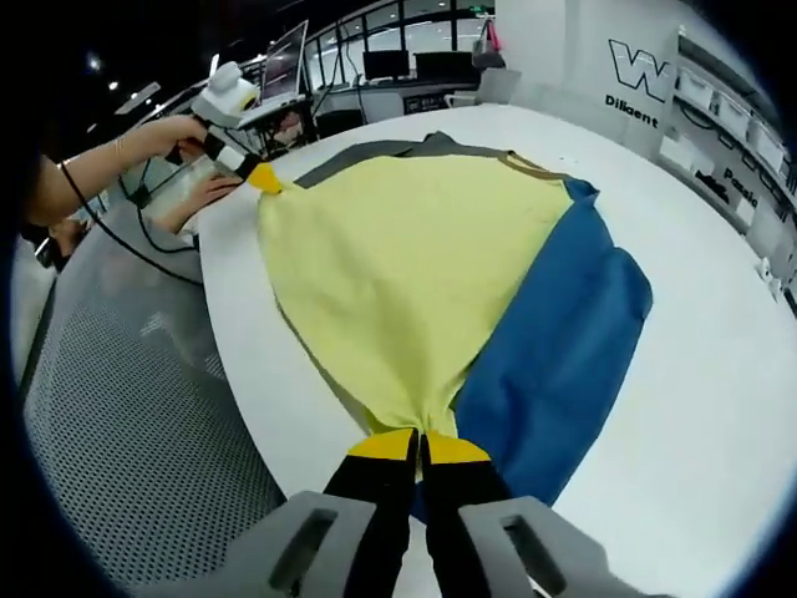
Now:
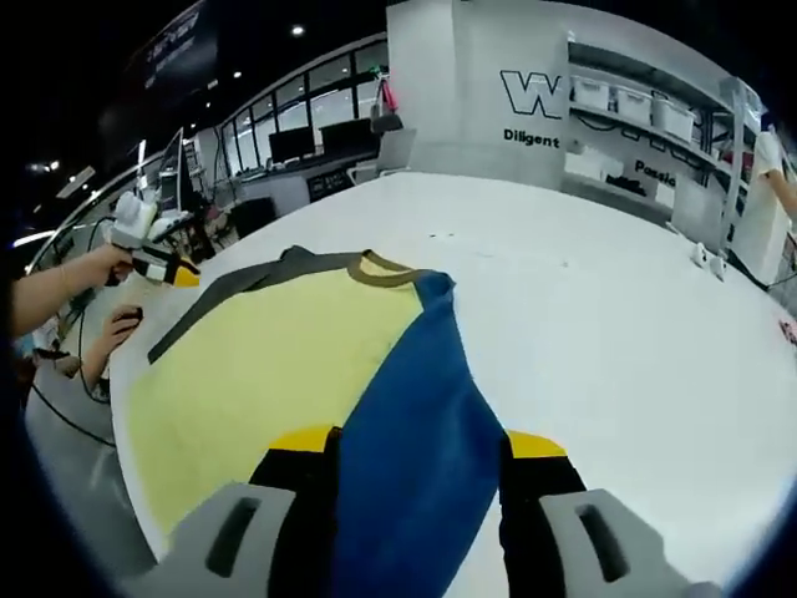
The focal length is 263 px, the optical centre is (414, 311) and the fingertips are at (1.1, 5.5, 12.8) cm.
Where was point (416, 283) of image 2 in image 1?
[565, 182]
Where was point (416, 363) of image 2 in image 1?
[581, 233]
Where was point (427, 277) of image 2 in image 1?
[572, 181]
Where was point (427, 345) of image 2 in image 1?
[586, 225]
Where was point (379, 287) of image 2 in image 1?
[532, 176]
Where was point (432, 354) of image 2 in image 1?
[590, 233]
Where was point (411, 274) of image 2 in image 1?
[558, 175]
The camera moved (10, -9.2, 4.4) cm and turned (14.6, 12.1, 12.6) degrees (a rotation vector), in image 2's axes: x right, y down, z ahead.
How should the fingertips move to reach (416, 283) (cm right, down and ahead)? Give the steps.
Match in image 1: (565, 182)
Lens distortion: too large to triangulate
Estimated depth ≈ 31.4 cm
Right of the camera = (x - centre x) · depth / focal length = (416 - 414) · 31.4 / 263 = 0.2 cm
Down from the camera = (y - centre y) · depth / focal length = (283 - 311) · 31.4 / 263 = -3.3 cm
Offset = (right, down, depth) - fingertips = (0.2, -3.3, 31.4) - (1.1, 5.5, 12.8) = (-0.9, -8.8, 18.6) cm
Would the fingertips close on that exact spot? no
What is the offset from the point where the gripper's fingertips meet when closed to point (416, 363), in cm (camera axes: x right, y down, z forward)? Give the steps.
Match in image 1: (581, 233)
Lens distortion: too large to triangulate
Estimated depth ≈ 22.1 cm
Right of the camera = (x - centre x) · depth / focal length = (416 - 414) · 22.1 / 263 = 0.2 cm
Down from the camera = (y - centre y) · depth / focal length = (363 - 311) · 22.1 / 263 = 4.4 cm
Offset = (right, down, depth) - fingertips = (0.2, 4.4, 22.1) - (1.1, 5.5, 12.8) = (-0.9, -1.1, 9.3) cm
Would the fingertips close on that exact spot? no
